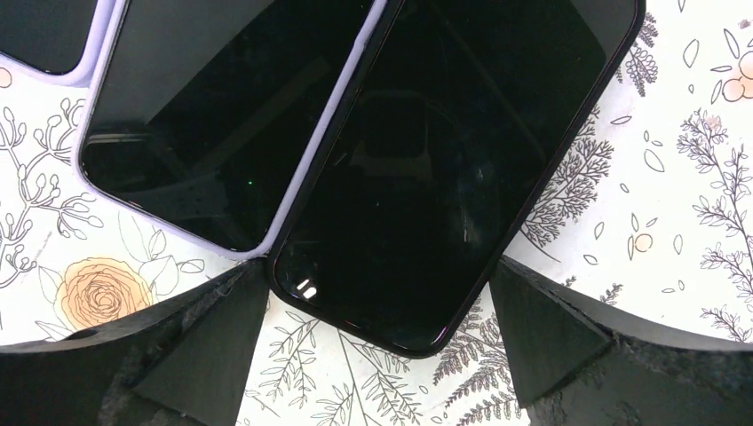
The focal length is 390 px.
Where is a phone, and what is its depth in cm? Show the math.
Pixel: (485, 80)
Opposite edges: (359, 87), (537, 195)
Size in pixels = sqrt((537 - 359)**2 + (195 - 87)**2) = 208 px
True size ~ 7.2 cm
Depth = focal length * true size / size in pixels = 390 * 7.2 / 208 = 13.5 cm
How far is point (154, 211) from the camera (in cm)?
13.6
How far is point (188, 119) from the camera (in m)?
0.128
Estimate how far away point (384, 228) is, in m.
0.137
